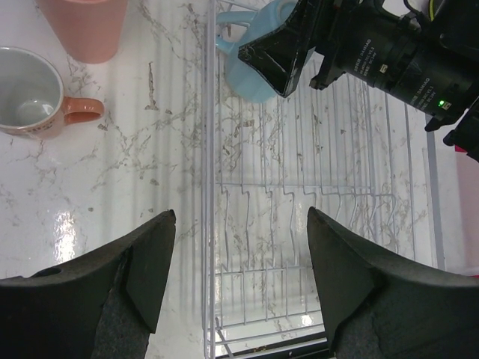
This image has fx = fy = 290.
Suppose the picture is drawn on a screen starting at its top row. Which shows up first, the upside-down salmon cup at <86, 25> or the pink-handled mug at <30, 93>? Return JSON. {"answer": "the upside-down salmon cup"}
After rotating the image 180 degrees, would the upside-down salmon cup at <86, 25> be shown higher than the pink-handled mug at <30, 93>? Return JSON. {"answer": "no"}
